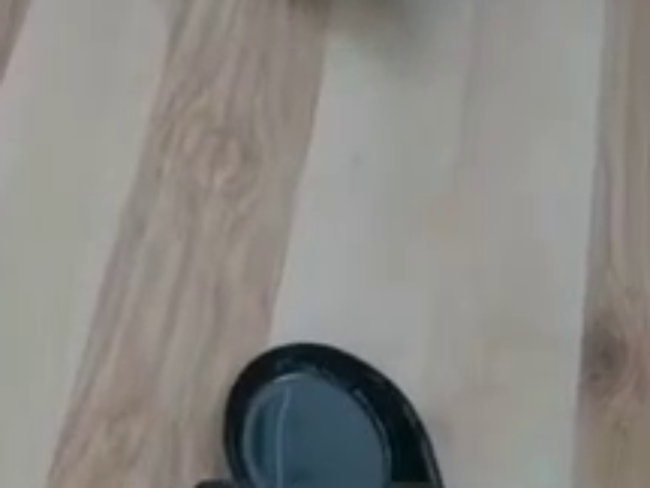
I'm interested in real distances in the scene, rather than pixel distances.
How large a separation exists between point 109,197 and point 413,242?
8.7 centimetres

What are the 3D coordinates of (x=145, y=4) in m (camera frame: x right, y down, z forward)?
(-0.055, -0.072, 0.302)

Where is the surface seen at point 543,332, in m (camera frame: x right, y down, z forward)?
(0.060, 0.025, 0.281)

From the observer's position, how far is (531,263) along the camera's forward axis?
291 mm

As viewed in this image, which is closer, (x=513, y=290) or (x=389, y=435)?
(x=389, y=435)

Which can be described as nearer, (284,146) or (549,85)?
(284,146)

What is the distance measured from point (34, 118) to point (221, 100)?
0.178 ft

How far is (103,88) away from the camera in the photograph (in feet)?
0.94

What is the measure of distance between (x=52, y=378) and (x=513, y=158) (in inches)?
6.01

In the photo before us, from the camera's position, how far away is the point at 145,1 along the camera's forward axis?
303 millimetres

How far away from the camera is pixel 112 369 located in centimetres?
24.7

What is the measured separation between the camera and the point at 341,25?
315mm

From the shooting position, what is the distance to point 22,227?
10.19 inches

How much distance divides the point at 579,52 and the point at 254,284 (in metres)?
0.14

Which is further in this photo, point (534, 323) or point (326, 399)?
point (534, 323)

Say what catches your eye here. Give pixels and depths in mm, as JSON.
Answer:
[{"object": "teardrop dish", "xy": [320, 447], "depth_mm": 241}]

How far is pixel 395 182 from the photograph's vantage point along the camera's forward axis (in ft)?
0.96

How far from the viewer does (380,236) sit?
0.28 meters
